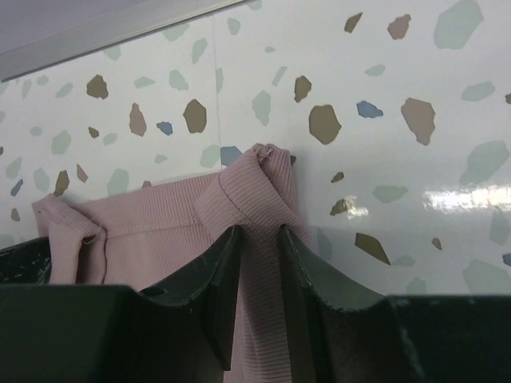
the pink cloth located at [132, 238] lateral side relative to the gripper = left
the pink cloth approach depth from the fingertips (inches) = 0.6
